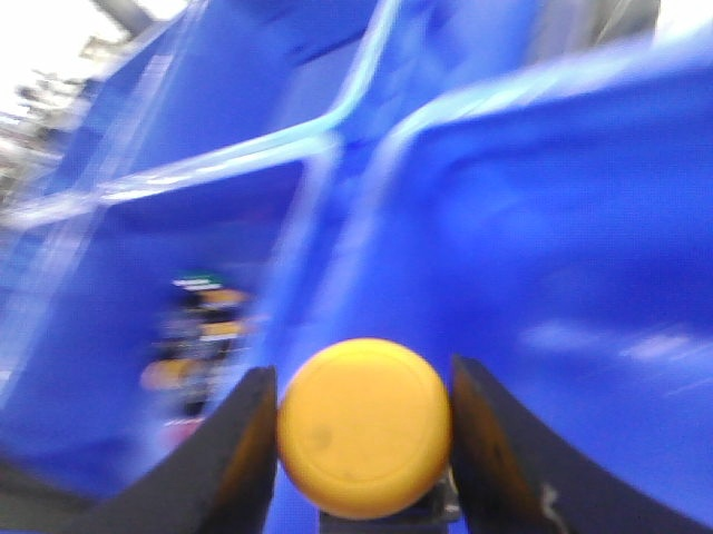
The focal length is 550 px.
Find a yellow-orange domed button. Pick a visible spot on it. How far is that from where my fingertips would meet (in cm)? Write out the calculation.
Where the fingertips would meet: at (367, 404), depth ≈ 11.7 cm
Yellow-orange domed button: at (364, 414), depth ≈ 10.7 cm
Ahead = object depth - fingertip depth = 10.7 - 11.7 = -1.0 cm
Right of the fingertips ≈ -0.1 cm
Down from the fingertips ≈ -0.1 cm
Straight-line distance = √(ahead² + right² + down²) = √((-1.0)² + (-0.1)² + (-0.1)²) = 1.0 cm
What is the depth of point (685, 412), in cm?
28.3
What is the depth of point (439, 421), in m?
0.106
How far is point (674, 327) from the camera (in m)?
0.304
